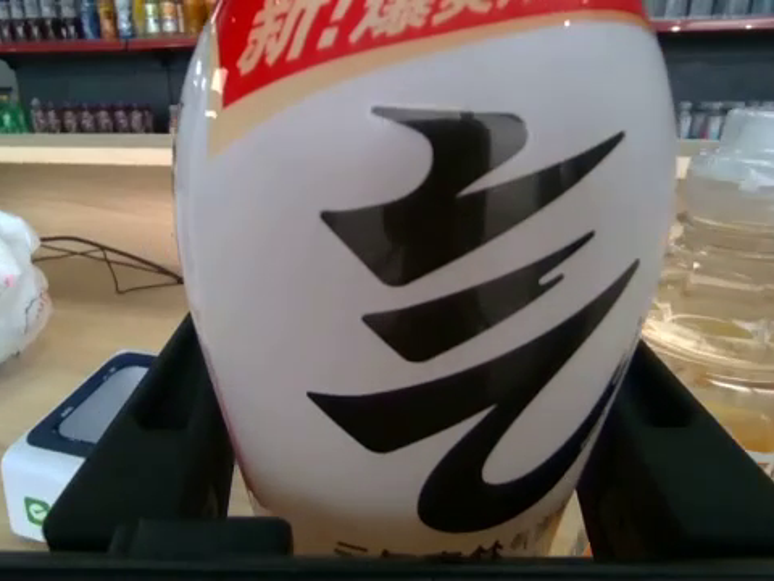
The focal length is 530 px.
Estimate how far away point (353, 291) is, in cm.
6.1
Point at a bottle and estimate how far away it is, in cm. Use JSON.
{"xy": [420, 299], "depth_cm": 6.1}
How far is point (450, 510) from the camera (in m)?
0.075
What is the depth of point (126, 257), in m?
0.723
